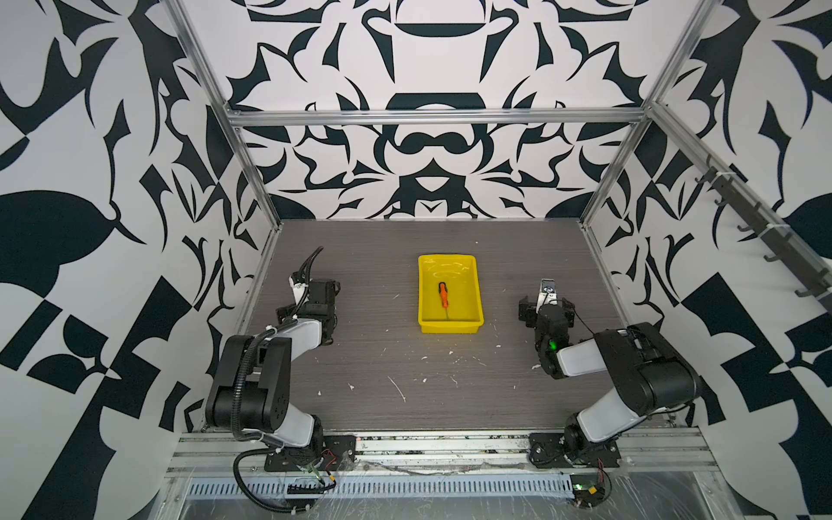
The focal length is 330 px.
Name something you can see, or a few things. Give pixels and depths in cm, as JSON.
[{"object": "orange handled screwdriver", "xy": [442, 286], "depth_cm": 102.3}, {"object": "yellow plastic bin", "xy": [459, 273], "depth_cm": 108.1}, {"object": "green circuit board", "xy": [586, 488], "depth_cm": 71.9}, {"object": "aluminium front rail", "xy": [672, 452], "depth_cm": 77.4}, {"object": "white slotted cable duct", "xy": [538, 484], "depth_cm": 71.5}]
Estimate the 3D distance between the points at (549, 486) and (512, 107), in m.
0.96
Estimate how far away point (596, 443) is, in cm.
64.4
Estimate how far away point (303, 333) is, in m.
0.61
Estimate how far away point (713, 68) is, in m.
0.77
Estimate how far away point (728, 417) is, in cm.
71.2
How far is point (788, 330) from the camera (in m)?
0.59
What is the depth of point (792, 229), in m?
0.59
